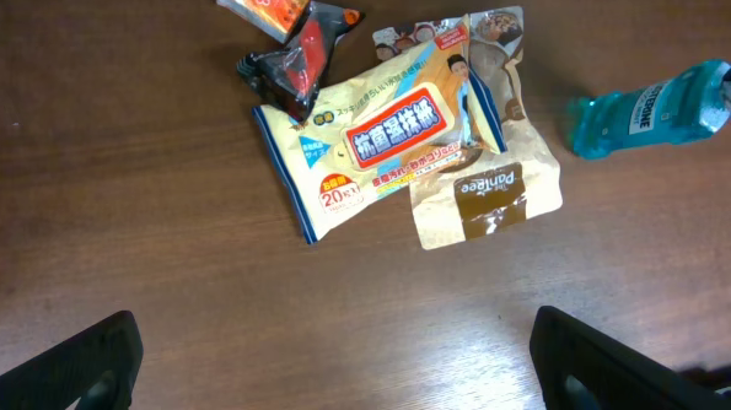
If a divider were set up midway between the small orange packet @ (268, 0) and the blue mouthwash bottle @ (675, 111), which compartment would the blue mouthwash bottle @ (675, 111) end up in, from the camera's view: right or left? right
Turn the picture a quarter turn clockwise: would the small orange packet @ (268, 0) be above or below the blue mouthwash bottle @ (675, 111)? above
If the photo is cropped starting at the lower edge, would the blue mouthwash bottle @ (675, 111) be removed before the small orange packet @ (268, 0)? yes
